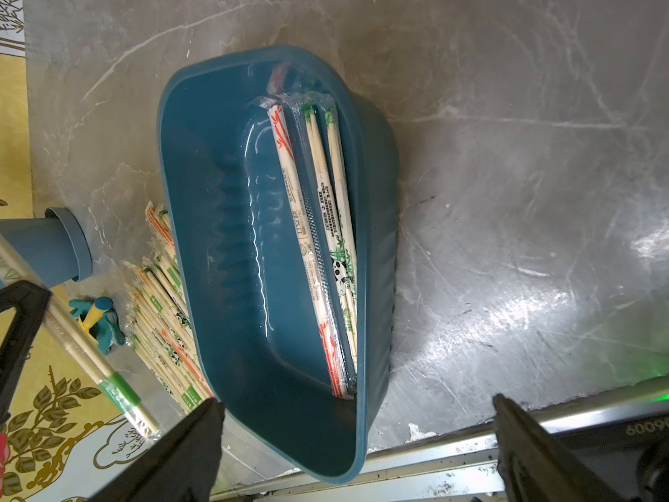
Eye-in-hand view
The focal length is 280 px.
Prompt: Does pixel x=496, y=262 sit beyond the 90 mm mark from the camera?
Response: Yes.

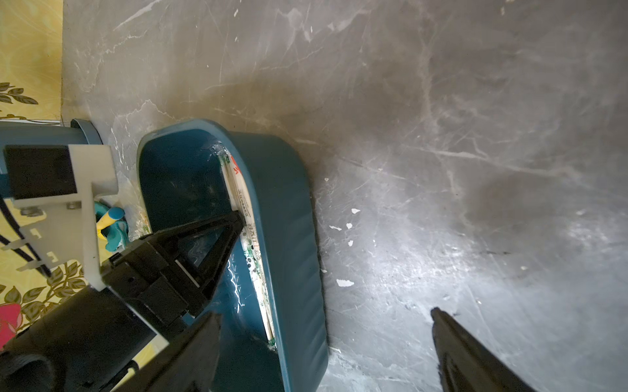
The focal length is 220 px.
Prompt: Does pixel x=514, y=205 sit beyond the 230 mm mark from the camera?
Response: No.

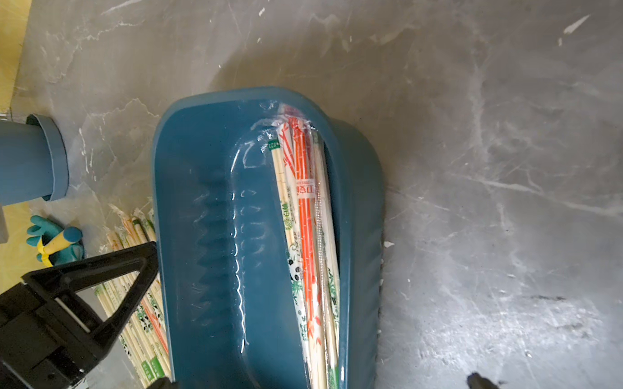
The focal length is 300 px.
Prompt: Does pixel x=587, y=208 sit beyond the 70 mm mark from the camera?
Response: Yes.

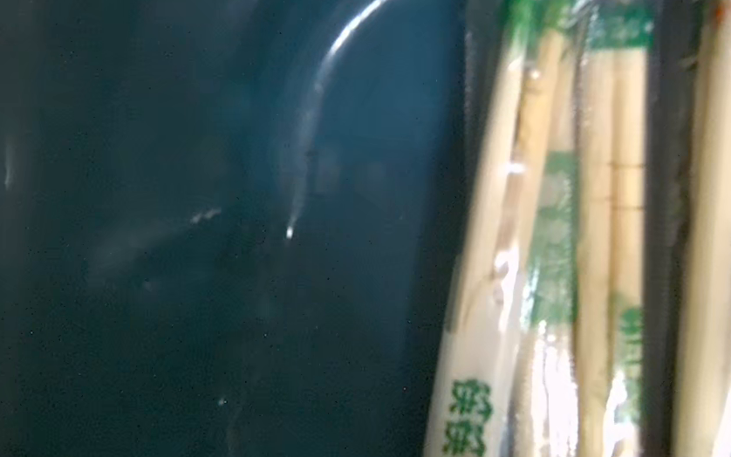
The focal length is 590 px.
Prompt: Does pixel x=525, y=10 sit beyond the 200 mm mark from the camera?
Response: No.

